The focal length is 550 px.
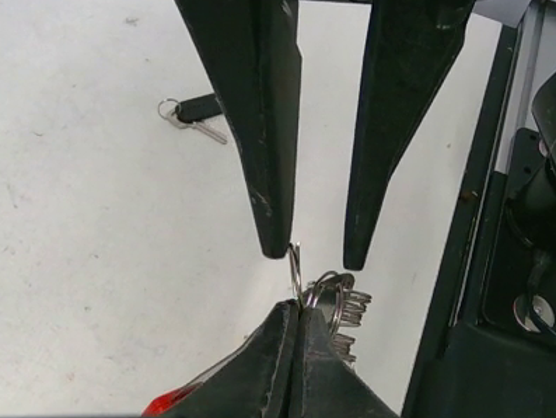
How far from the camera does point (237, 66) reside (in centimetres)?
12.3

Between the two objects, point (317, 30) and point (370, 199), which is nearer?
point (370, 199)

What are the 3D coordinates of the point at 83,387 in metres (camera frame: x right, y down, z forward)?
(-0.113, 0.104, 0.321)

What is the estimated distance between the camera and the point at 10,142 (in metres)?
0.419

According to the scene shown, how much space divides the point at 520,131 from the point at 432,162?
0.088 m

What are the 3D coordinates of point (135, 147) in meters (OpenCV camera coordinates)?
(-0.106, -0.045, 0.427)

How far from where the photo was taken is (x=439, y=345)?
0.358 m

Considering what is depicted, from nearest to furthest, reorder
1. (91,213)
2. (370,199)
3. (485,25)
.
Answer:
(370,199) → (91,213) → (485,25)

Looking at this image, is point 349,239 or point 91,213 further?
point 91,213

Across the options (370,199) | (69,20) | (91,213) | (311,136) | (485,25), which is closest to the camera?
(370,199)

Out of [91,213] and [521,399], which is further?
[91,213]

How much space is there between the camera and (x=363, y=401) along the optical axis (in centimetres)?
8.0

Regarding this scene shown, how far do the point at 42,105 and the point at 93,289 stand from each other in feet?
0.548

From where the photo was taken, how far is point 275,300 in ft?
1.191

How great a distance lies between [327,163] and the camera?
43.5 cm

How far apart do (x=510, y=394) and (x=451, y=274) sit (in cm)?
9.2

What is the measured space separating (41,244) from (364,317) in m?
0.220

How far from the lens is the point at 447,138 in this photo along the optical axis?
46.4cm

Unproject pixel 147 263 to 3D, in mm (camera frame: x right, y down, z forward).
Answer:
(-86, 36, 371)

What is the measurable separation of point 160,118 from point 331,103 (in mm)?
141

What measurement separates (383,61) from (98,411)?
0.276 metres

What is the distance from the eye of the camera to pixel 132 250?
14.81 inches

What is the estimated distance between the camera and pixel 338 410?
0.077 m
